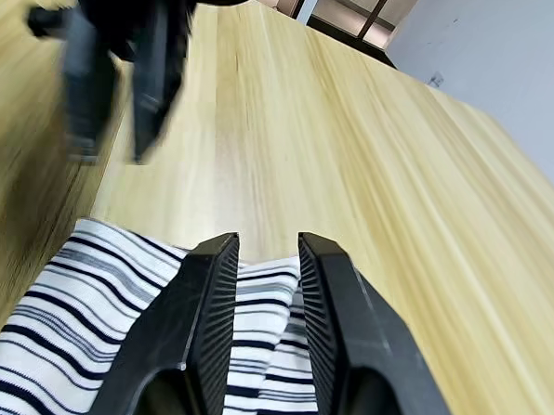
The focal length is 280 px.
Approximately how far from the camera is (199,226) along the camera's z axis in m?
0.210

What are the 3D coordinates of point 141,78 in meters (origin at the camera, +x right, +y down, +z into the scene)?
(-0.052, -0.049, 0.111)

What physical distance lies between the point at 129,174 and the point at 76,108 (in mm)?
102

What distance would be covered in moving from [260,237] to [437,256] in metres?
0.215

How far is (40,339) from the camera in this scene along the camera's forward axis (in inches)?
5.02

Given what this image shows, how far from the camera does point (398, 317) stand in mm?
60

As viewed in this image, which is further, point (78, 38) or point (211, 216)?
point (211, 216)

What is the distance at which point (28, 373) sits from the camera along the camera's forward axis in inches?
4.64

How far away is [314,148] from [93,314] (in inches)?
10.96

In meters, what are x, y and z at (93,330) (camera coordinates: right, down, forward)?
(-0.093, 0.063, 0.139)

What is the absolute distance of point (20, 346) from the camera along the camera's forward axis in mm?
123

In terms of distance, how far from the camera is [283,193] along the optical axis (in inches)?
10.72

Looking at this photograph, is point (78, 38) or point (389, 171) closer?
point (78, 38)

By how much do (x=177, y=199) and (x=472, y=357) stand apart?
0.942ft

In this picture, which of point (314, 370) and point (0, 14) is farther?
point (0, 14)

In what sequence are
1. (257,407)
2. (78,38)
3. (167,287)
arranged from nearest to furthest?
(167,287)
(78,38)
(257,407)

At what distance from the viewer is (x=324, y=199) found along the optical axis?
295 millimetres

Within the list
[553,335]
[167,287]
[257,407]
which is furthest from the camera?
[553,335]

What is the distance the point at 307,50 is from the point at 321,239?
0.539m

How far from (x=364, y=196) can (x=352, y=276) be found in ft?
0.908

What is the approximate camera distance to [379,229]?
0.993ft

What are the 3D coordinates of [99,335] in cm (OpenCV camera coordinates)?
(-9.0, 6.5, 13.9)

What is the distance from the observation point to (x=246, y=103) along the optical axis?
342mm
